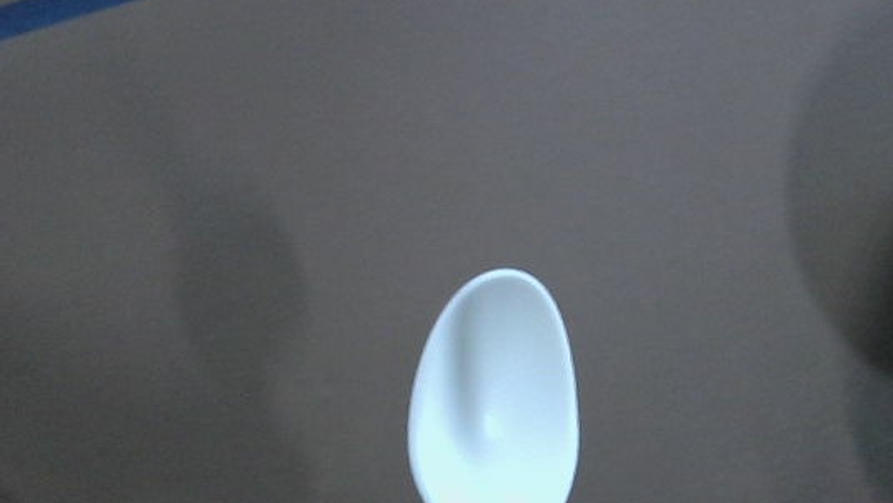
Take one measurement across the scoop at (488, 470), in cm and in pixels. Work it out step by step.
Actual size ≈ 3.1 cm
Edges: (412, 470), (573, 470)
Size in pixels = 573 - 412 = 161 px
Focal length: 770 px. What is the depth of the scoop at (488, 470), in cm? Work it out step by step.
Depth = focal length · actual size / size in pixels = 770 · 3.1 / 161 = 14.8 cm
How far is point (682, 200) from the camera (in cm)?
26.3
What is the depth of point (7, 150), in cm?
24.5
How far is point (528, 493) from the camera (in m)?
0.14
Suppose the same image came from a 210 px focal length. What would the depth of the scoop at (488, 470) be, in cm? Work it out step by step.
Depth = focal length · actual size / size in pixels = 210 · 3.1 / 161 = 4.0 cm
